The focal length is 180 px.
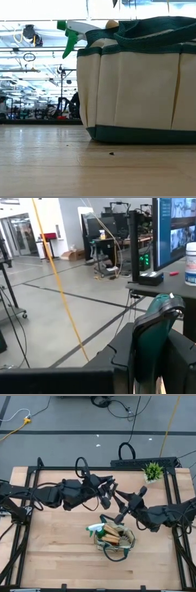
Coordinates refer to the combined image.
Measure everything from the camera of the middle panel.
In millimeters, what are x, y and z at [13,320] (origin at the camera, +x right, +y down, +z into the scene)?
(-1502, 448, 3434)

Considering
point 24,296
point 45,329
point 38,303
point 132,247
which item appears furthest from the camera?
point 24,296

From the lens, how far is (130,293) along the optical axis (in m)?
1.056

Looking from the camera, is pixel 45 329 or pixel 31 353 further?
pixel 45 329

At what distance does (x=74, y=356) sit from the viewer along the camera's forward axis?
2.228m

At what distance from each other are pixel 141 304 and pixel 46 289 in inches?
108.48

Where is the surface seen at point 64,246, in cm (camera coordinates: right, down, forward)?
(-124.0, -189.3, 699.1)

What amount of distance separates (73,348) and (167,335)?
242.8cm

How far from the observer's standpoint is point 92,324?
2909 millimetres

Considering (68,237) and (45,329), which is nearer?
(45,329)

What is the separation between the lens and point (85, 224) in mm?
5544

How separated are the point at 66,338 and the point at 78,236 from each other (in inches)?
204.70

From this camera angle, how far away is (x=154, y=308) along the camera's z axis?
0.250 ft

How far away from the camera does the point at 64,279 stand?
5499 millimetres

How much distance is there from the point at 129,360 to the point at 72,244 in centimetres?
719.1

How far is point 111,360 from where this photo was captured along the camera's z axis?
0.202ft

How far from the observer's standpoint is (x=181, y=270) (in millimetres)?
1142
